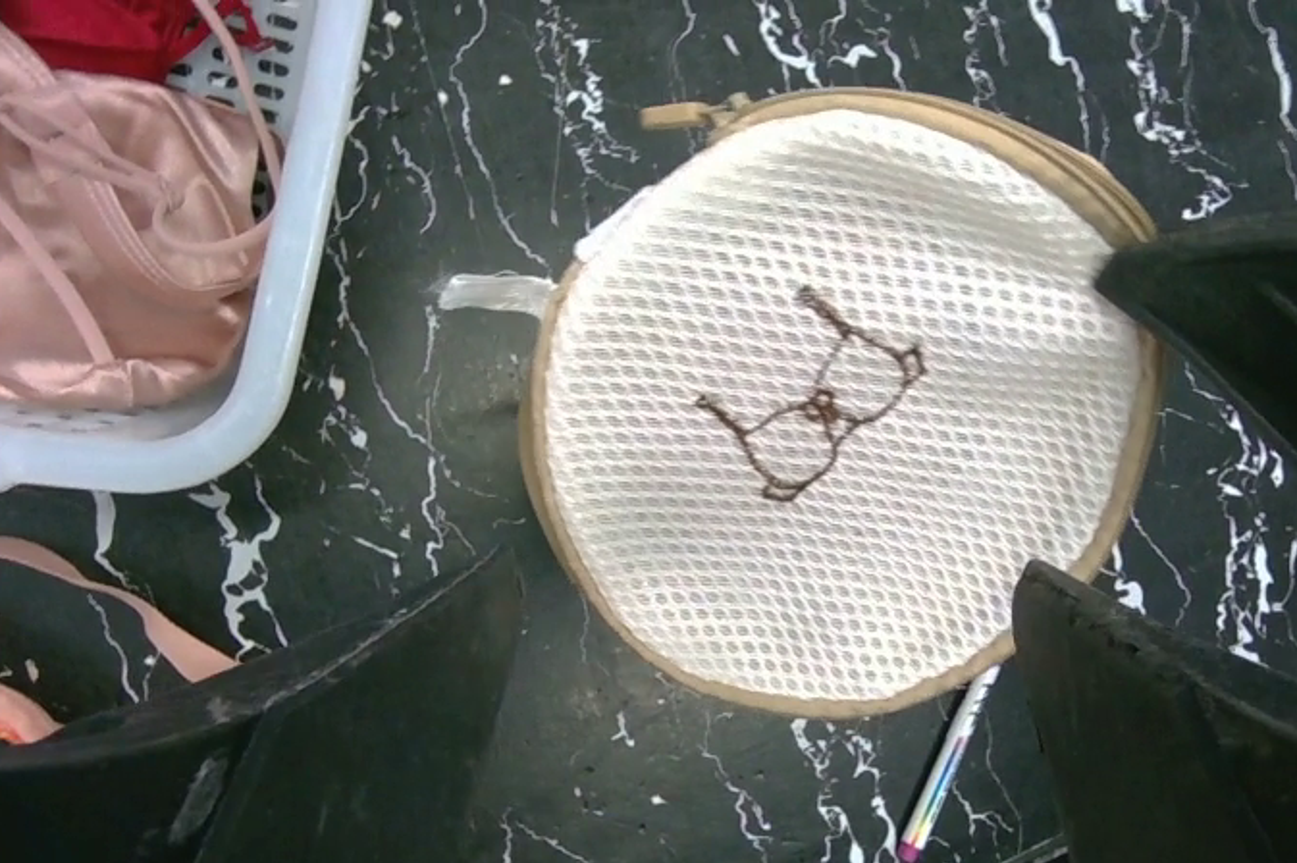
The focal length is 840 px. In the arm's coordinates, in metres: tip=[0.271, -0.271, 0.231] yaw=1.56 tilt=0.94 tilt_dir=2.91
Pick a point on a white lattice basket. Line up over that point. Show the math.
White lattice basket: at (149, 451)
Spot straight below the gripper: (685, 549)
Offset right in the image ≈ -0.140 m
Offset up in the image ≈ 0.025 m
Image right, in the arm's axes = (cos(yaw), sin(yaw)) = (cos(1.56), sin(1.56)) = (0.011, 1.000)
Image up, in the arm's axes = (-sin(yaw), cos(yaw)) = (-1.000, 0.011)
Move = offset right · image right + offset up · image up = -0.140 · (0.011, 1.000) + 0.025 · (-1.000, 0.011) = (-0.027, -0.140) m
Goal = tip + move = (0.271, -0.271) + (-0.027, -0.140) = (0.244, -0.411) m
Distance to move = √((-0.027)² + (-0.140)²) = 0.143 m
Lined up already (within 0.02 m)? 0.143 ≥ 0.02, so no
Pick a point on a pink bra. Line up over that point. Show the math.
Pink bra: at (116, 230)
Spot straight below the gripper: (685, 549)
Offset right in the image ≈ -0.168 m
Offset up in the image ≈ 0.098 m
Image right, in the arm's axes = (cos(yaw), sin(yaw)) = (cos(1.56), sin(1.56)) = (0.011, 1.000)
Image up, in the arm's axes = (-sin(yaw), cos(yaw)) = (-1.000, 0.011)
Move = offset right · image right + offset up · image up = -0.168 · (0.011, 1.000) + 0.098 · (-1.000, 0.011) = (-0.100, -0.167) m
Goal = tip + move = (0.271, -0.271) + (-0.100, -0.167) = (0.171, -0.438) m
Distance to move = √((-0.100)² + (-0.167)²) = 0.195 m
Lined up already (within 0.02 m)? 0.195 ≥ 0.02, so no
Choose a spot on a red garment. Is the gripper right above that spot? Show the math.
Red garment: at (122, 43)
Spot straight below the gripper: (685, 549)
Offset right in the image ≈ -0.180 m
Offset up in the image ≈ 0.172 m
Image right, in the arm's axes = (cos(yaw), sin(yaw)) = (cos(1.56), sin(1.56)) = (0.011, 1.000)
Image up, in the arm's axes = (-sin(yaw), cos(yaw)) = (-1.000, 0.011)
Move = offset right · image right + offset up · image up = -0.180 · (0.011, 1.000) + 0.172 · (-1.000, 0.011) = (-0.174, -0.178) m
Goal = tip + move = (0.271, -0.271) + (-0.174, -0.178) = (0.097, -0.449) m
Distance to move = √((-0.174)² + (-0.178)²) = 0.249 m
Lined up (within 0.02 m)? 0.249 ≥ 0.02, so no
